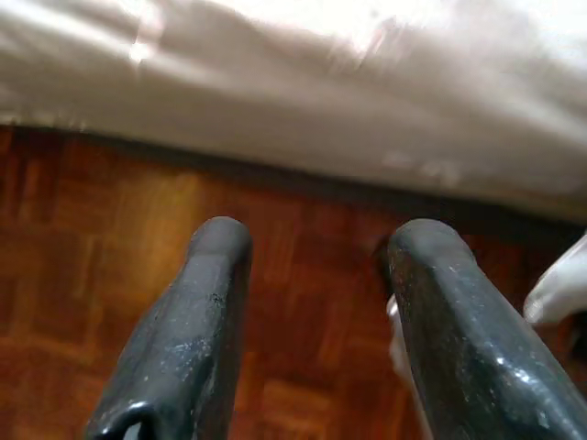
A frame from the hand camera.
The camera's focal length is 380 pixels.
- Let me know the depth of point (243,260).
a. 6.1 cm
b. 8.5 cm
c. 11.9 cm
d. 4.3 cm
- b.
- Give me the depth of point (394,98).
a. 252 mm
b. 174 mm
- a.
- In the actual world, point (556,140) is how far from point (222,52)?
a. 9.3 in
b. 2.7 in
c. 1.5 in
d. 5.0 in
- a.
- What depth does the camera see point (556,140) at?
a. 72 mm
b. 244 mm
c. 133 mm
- b.
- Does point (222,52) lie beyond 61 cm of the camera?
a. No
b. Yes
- a.
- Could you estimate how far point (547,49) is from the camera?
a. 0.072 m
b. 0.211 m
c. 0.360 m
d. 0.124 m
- b.
